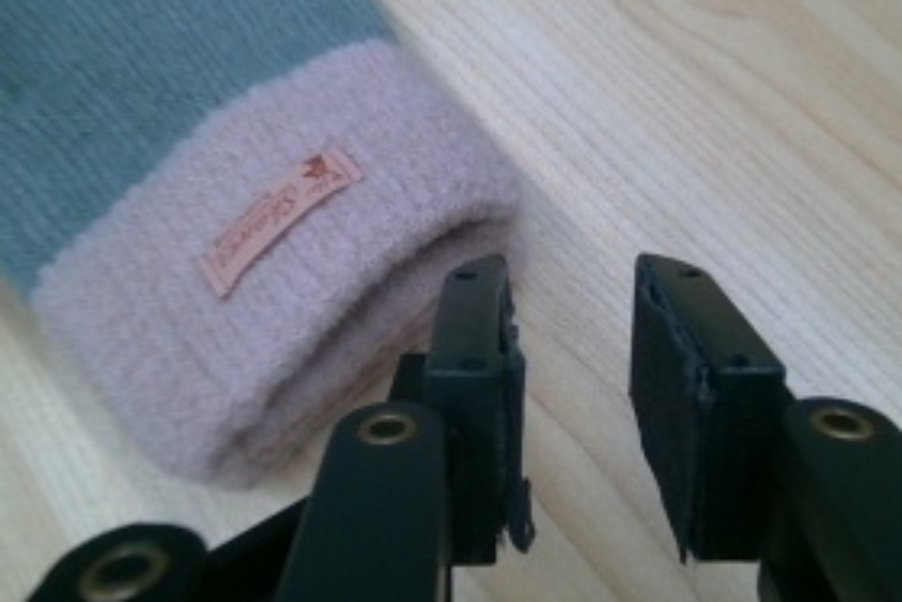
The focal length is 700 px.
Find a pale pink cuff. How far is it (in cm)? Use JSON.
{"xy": [230, 371], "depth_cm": 10.9}
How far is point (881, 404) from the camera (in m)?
0.15
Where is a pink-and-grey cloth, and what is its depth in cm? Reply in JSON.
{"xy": [169, 123], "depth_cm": 15.6}
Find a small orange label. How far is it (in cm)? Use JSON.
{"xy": [330, 172], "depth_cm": 12.1}
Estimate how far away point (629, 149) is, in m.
0.17
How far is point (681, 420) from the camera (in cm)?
8.0
